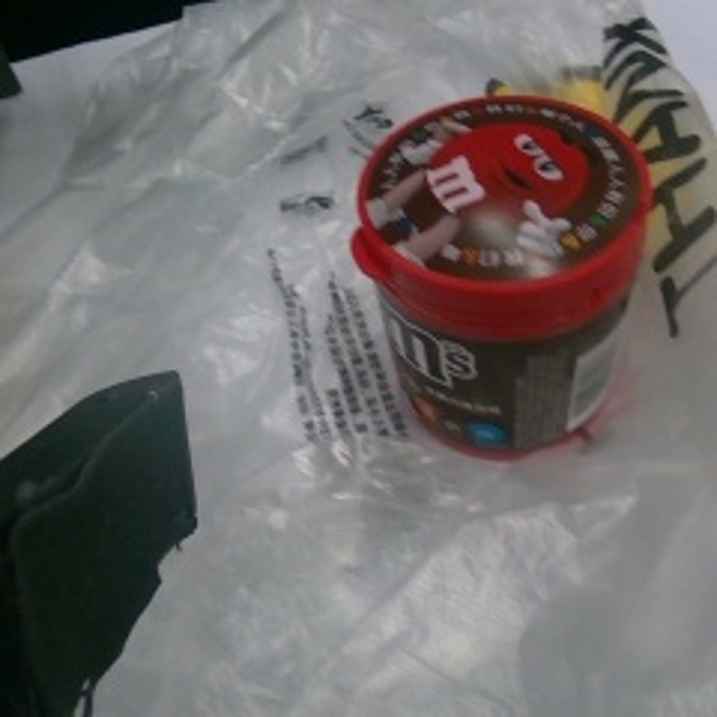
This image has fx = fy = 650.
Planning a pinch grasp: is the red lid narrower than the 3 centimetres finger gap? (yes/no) No.
